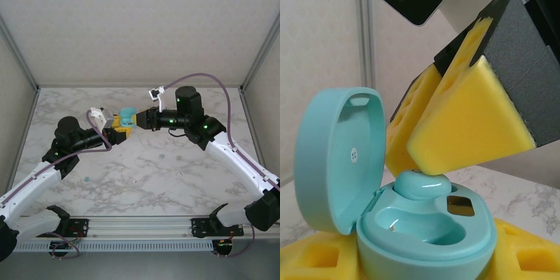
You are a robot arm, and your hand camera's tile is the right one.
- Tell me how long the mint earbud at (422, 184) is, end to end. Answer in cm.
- 2.0 cm
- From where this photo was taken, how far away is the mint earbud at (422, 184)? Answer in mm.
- 88 mm
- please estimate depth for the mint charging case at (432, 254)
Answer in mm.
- 55 mm
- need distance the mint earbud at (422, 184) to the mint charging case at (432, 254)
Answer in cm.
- 3.5 cm
